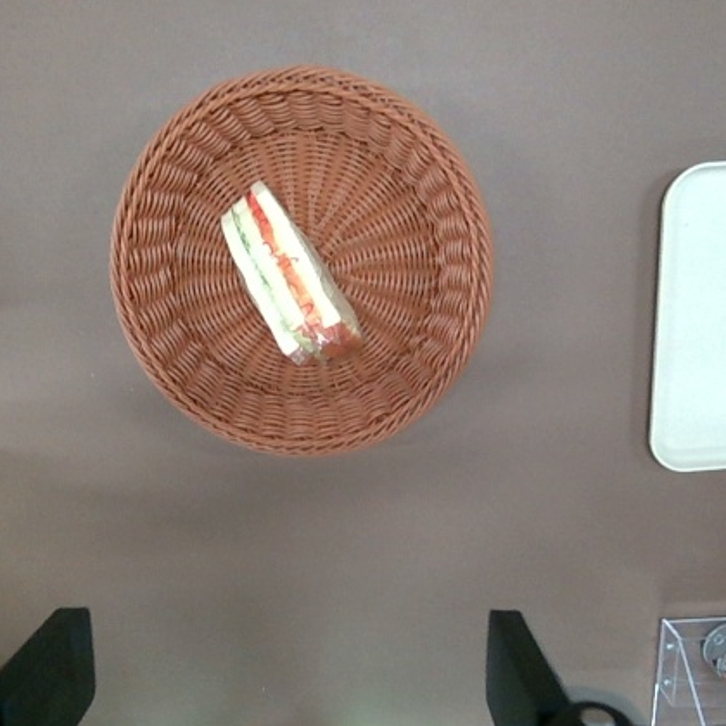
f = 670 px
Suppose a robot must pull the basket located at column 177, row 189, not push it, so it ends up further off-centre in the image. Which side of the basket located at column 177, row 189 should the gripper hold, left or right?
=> left
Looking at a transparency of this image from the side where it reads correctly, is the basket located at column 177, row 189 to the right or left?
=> left
